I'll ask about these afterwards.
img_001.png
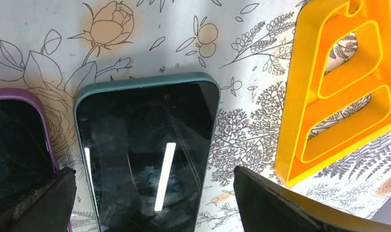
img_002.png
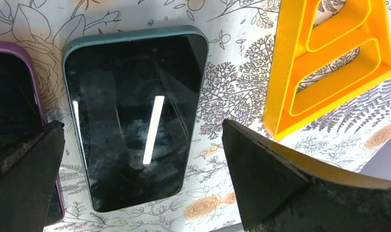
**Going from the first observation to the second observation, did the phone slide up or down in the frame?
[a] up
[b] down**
[a] up

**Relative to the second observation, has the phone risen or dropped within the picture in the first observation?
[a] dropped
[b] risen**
[a] dropped

